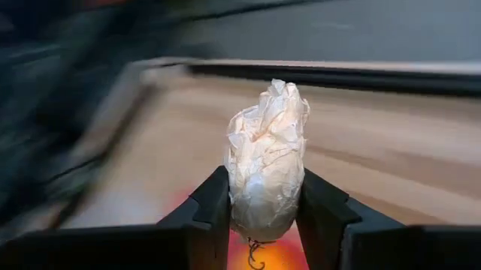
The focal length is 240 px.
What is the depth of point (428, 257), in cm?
3.7
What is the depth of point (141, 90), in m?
0.61
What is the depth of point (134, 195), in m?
0.44
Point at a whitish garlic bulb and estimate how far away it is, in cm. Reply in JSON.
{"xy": [267, 160], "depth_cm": 8.9}
